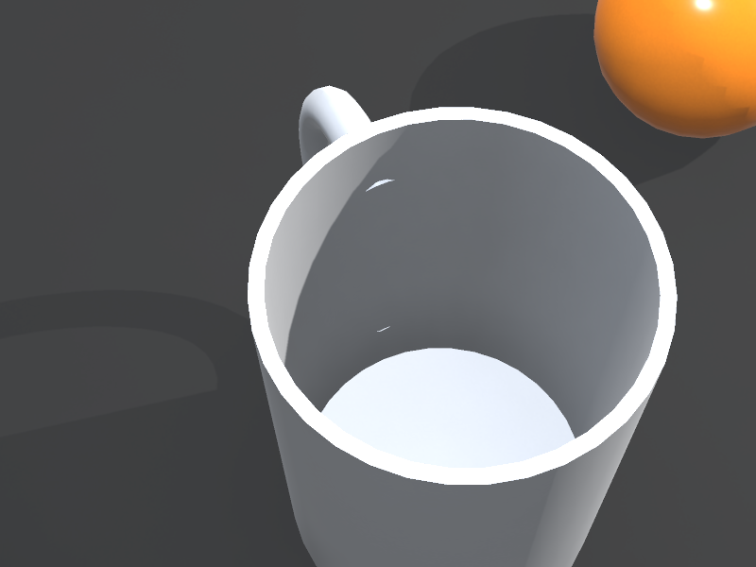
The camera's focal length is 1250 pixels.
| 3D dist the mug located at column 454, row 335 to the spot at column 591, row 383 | 0.047 m |
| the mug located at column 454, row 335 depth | 0.329 m |
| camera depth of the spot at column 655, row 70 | 0.336 m |
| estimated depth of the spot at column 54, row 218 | 0.362 m |
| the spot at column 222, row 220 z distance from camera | 0.361 m |
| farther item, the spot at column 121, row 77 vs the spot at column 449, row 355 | The spot at column 121, row 77 |
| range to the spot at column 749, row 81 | 0.331 m |
